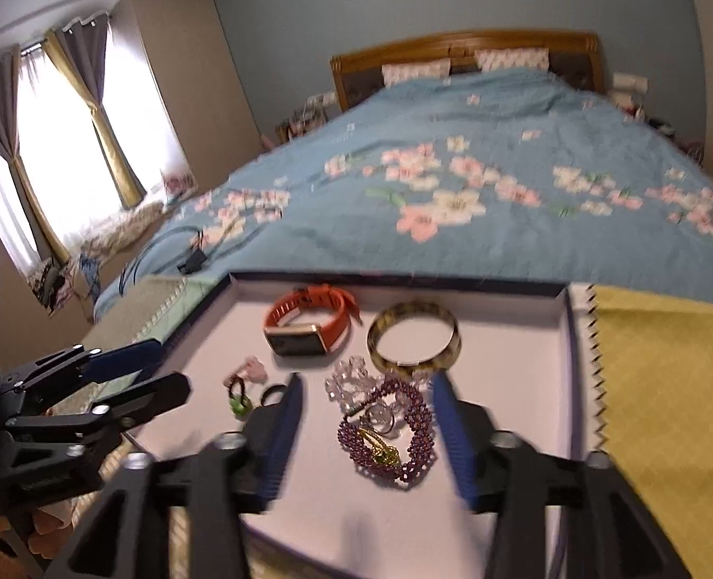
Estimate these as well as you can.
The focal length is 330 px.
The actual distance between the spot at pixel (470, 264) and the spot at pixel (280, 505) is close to 33.3 cm.
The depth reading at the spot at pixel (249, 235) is 72.9 cm.
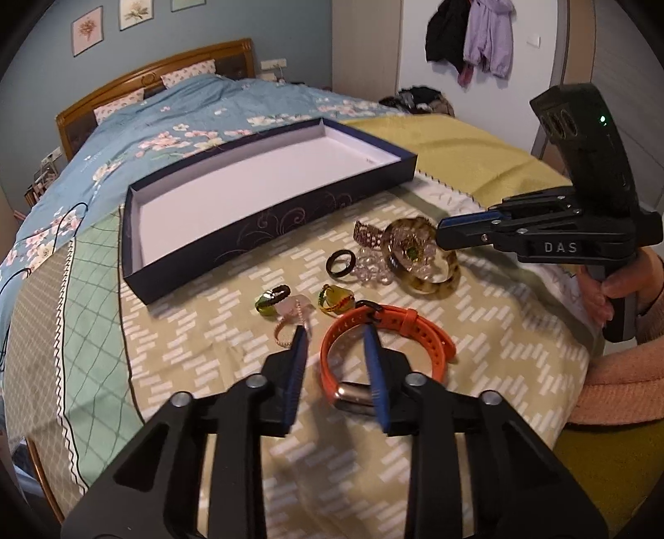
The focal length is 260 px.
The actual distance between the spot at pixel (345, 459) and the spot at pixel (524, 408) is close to 11.7 cm.
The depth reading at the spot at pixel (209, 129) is 69.3 cm.
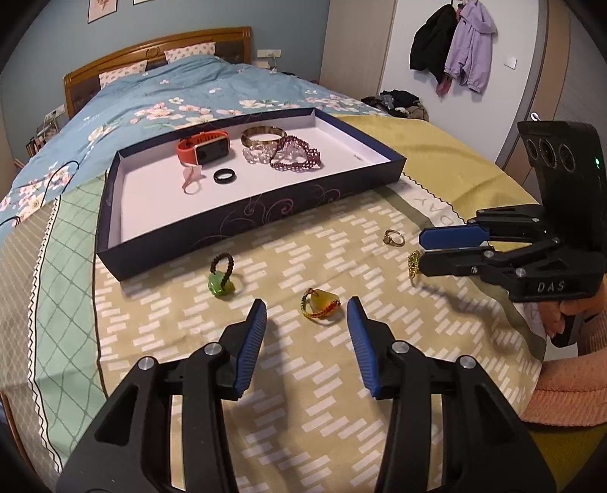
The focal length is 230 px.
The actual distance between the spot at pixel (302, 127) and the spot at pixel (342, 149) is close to 8.6 cm.
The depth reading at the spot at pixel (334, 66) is 193.6 cm.
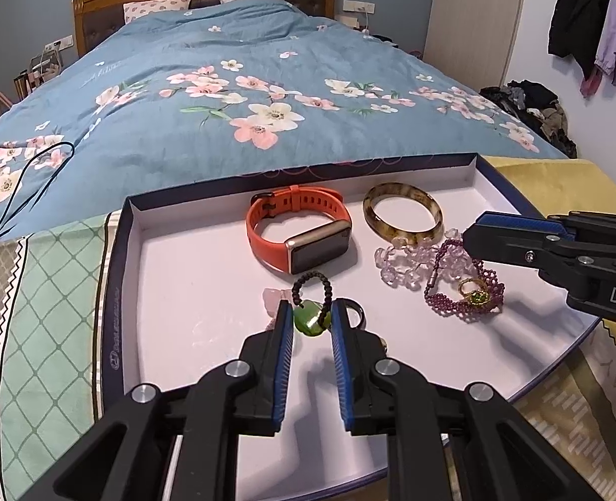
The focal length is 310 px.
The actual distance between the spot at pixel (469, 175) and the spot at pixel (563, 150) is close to 143.0 cm.
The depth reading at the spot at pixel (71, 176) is 33.1 cm.
